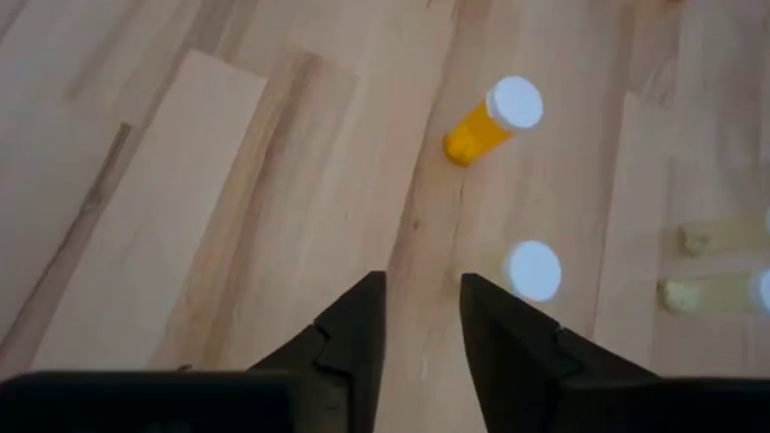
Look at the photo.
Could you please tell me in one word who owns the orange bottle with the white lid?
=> Unknown
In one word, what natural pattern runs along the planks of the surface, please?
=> Woodgrain
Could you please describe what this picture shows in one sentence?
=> A black two-fingered gripper is above a light brown surface with an orange bottle and some pale yellowish bottles, all with white caps.
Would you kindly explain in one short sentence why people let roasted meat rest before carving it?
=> Resting helps the meat keep its juices when it is cut.
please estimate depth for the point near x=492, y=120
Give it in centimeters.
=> 20.1 centimetres.
